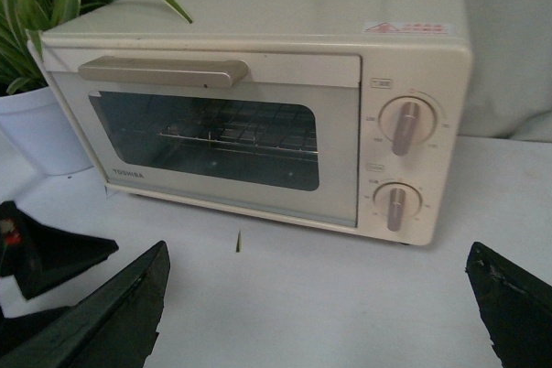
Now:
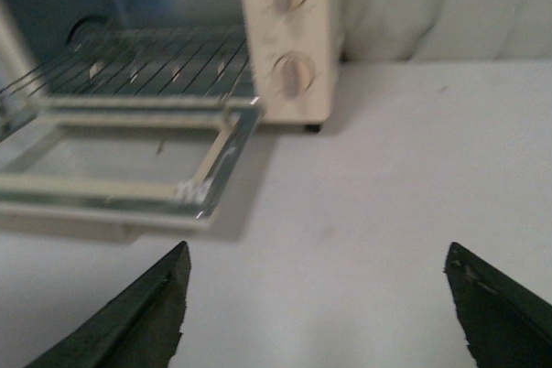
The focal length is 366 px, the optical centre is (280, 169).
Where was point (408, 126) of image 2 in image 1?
[519, 246]
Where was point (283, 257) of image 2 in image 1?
out of view
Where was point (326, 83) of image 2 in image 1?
[435, 214]
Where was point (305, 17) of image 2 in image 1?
[423, 154]
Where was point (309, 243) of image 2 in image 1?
out of view
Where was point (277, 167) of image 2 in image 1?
[367, 291]
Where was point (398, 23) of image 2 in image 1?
[510, 103]
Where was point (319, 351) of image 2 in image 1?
out of view
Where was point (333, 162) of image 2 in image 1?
[431, 293]
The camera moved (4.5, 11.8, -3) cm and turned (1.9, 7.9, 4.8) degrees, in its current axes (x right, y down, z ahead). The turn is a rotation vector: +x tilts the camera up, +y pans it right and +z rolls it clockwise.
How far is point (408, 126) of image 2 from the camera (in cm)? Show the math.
In image 1: (519, 246)
Lens distortion: small
Corrected for the turn = (519, 246) rotated by (-1.9, -7.9, -4.8) degrees = (459, 236)
Shift in y = 236 - 126 = 110 px
Pixels from centre = 236 - 169 = 67 px
Depth = (focal length × move down - pixels from centre × move ahead) / shift = (366 × 11.8 - 67 × (-3)) / 110 = (4318.8 - (-201)) / 110 = 4519.8 / 110 = 41.1 cm
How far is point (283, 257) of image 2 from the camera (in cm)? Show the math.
In image 1: out of view, so can't triangulate
Depth by eye ≈ 27.1 cm
